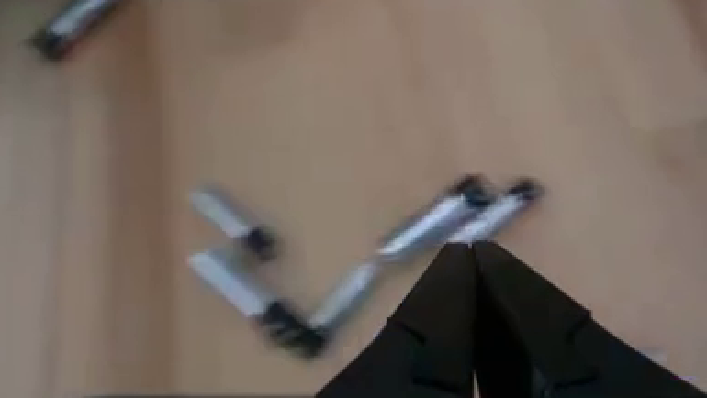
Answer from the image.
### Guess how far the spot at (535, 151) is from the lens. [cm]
24.8 cm from the camera.

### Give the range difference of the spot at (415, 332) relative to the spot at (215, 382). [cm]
About -16.1 cm.

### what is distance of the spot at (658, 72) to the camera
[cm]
That's 25.4 cm.

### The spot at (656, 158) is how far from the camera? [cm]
That's 23.9 cm.

